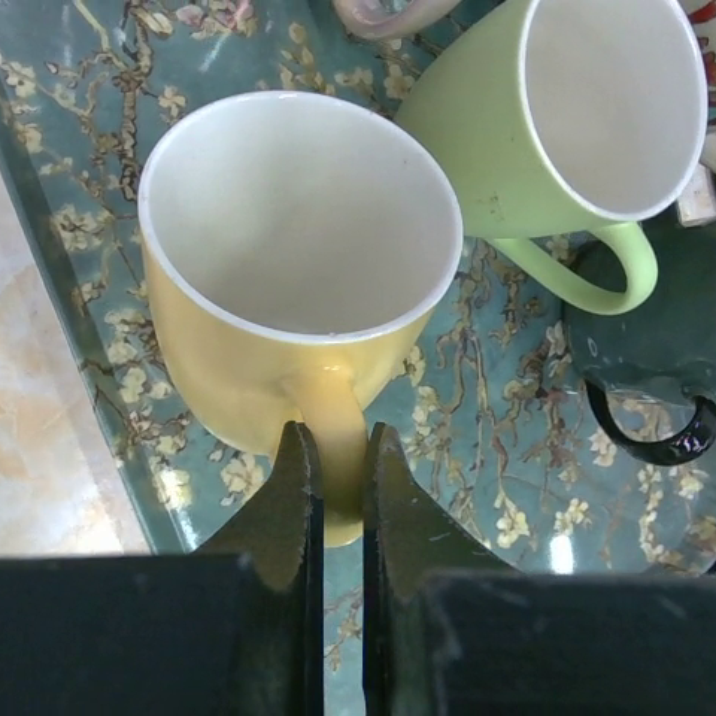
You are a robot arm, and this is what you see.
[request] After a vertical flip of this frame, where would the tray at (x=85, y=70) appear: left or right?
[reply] left
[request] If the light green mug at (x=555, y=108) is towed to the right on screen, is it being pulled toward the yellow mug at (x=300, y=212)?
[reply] no
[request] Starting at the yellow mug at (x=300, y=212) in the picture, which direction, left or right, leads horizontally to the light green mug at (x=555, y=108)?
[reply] right
